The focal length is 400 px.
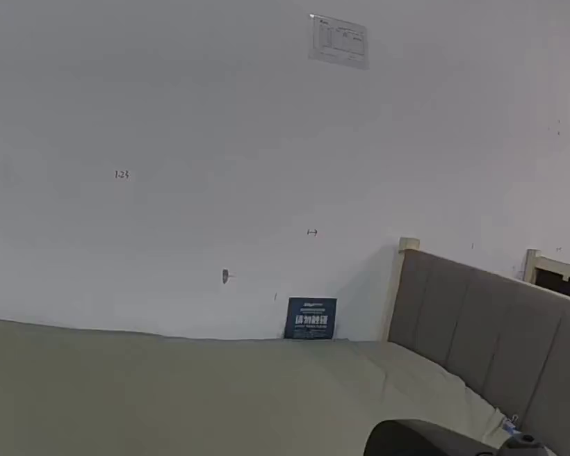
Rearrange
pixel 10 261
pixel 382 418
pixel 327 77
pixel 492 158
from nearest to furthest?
pixel 382 418
pixel 10 261
pixel 327 77
pixel 492 158

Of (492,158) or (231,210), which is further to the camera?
(492,158)

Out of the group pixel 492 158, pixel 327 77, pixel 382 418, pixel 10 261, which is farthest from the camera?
pixel 492 158

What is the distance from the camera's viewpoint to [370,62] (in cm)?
133.5

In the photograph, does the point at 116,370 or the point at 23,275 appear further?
the point at 23,275

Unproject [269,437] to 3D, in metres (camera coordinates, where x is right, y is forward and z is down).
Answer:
(-0.007, 0.690, 0.392)

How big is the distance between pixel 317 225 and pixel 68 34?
99.6 cm

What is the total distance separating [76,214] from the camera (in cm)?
104.5

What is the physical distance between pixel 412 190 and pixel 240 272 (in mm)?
703

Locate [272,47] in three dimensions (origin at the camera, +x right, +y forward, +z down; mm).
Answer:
(-13, 1202, -573)

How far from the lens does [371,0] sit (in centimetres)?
131.7

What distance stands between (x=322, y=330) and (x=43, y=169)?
105.8cm

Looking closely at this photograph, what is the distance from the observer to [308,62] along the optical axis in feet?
4.107

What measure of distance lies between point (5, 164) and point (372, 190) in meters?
1.202

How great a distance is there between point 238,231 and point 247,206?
3.32 inches

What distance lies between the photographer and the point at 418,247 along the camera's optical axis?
138.9cm

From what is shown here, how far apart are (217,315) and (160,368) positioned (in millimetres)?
362

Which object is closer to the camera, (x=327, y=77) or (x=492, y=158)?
(x=327, y=77)

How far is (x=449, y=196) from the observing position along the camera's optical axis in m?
1.517

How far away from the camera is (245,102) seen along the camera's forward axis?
1.190m

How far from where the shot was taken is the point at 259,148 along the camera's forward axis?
1222 millimetres

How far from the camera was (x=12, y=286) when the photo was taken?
39.10 inches

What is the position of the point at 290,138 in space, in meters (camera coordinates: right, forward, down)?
(0.026, 1.256, -0.281)
